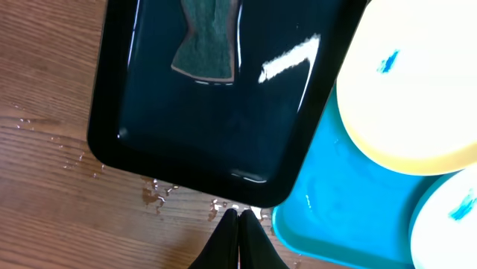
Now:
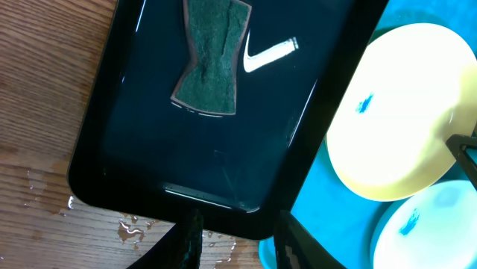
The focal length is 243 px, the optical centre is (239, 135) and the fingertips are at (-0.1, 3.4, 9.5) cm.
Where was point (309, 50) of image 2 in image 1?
[314, 3]
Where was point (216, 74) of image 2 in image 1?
[209, 39]
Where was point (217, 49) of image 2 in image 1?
[206, 14]
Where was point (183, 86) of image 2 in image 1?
[179, 54]
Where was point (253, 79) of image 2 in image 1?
[252, 44]
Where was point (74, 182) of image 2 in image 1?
[94, 148]
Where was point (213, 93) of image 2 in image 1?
[207, 59]
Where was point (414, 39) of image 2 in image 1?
out of view
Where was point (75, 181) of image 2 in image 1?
[95, 147]
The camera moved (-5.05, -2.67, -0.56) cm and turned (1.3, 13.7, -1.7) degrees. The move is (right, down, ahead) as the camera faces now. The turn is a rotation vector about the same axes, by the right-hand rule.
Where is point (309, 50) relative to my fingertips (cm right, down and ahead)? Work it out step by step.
Same point in image 1: (314, 3)
Lens distortion: small
Without the rotation = (314, 3) rotated by (-1.3, -13.7, 1.7) degrees = (257, 17)
Shift in x = 257 − 309 = -52 px
Pixels from centre = 257 − 239 = 18 px
Depth = (focal length × move right − pixels from centre × move ahead) ÷ shift = (243 × (-5.05) − 18 × (-0.56)) ÷ (-52) = (-1227.15 − (-10.08)) ÷ (-52) = -1217.07 ÷ (-52) = 23.4 cm
Right of the camera = (x − centre x) × depth ÷ focal length = (309 − 239) × 23.4 ÷ 243 = 6.7 cm
Down from the camera = (y − centre y) × depth ÷ focal length = (50 − 135) × 23.4 ÷ 243 = -8.2 cm
From the fingertips = (right, down, depth) − fingertips = (6.7, -8.2, 23.4) − (-0.1, 3.4, 9.5) = (6.8, -11.6, 13.9) cm
Is that point where the fingertips would close? no
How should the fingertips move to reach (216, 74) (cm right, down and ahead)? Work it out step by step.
Same point in image 1: (209, 39)
Lens distortion: small
Without the rotation = (209, 39) rotated by (-1.3, -13.7, 1.7) degrees = (151, 38)
Shift in x = 151 − 216 = -65 px
Pixels from centre = 151 − 239 = -88 px
Depth = (focal length × move right − pixels from centre × move ahead) ÷ shift = (243 × (-5.05) − (-88) × (-0.56)) ÷ (-65) = (-1227.15 − 49.28) ÷ (-65) = -1276.43 ÷ (-65) = 19.6 cm
Right of the camera = (x − centre x) × depth ÷ focal length = (216 − 239) × 19.6 ÷ 243 = -1.9 cm
Down from the camera = (y − centre y) × depth ÷ focal length = (74 − 135) × 19.6 ÷ 243 = -4.9 cm
From the fingertips = (right, down, depth) − fingertips = (-1.9, -4.9, 19.6) − (-0.1, 3.4, 9.5) = (-1.8, -8.3, 10.1) cm
Is that point where the fingertips would close? no
